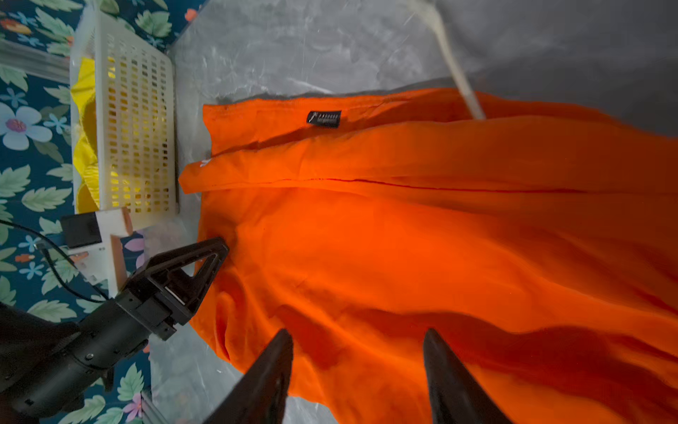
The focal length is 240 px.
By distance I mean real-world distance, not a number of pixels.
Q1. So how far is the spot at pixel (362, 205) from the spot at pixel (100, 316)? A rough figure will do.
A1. 29 cm.

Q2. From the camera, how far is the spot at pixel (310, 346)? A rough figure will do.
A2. 22 cm.

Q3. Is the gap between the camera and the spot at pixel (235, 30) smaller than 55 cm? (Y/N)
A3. Y.

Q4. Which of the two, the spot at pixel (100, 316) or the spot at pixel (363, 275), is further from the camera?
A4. The spot at pixel (100, 316).

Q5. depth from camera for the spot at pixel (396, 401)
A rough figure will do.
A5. 17 cm.

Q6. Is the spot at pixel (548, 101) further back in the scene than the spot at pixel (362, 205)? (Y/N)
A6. N.

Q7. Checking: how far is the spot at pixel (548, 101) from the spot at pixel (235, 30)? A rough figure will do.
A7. 37 cm.

